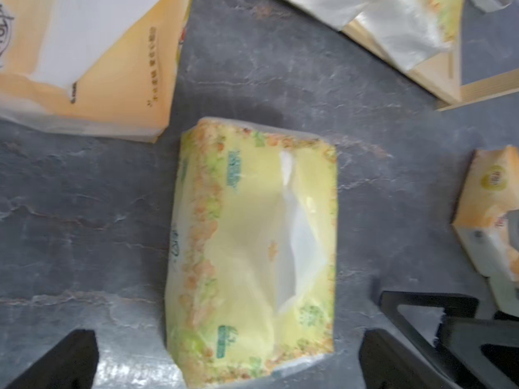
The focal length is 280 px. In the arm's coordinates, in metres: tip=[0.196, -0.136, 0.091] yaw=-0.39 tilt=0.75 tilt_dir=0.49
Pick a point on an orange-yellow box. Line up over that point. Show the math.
Orange-yellow box: at (44, 33)
Going straight down, the gripper lands at: (168, 300)
Offset right in the picture: about -0.058 m
Offset up in the picture: about 0.111 m
Picture right, in the arm's axes = (cos(yaw), sin(yaw)) = (cos(-0.39), sin(-0.39)) = (0.925, -0.380)
Picture up, in the arm's axes = (-sin(yaw), cos(yaw)) = (0.380, 0.925)
Move = offset right * picture right + offset up * picture up = -0.058 * (0.925, -0.380) + 0.111 * (0.380, 0.925) = (-0.011, 0.125) m
Target = tip + move = (0.196, -0.136) + (-0.011, 0.125) = (0.185, -0.011) m
Distance to move = sqrt((-0.011)^2 + 0.125^2) = 0.125 m
Lined up before the move (within 0.02 m)? 0.125 >= 0.02, so no
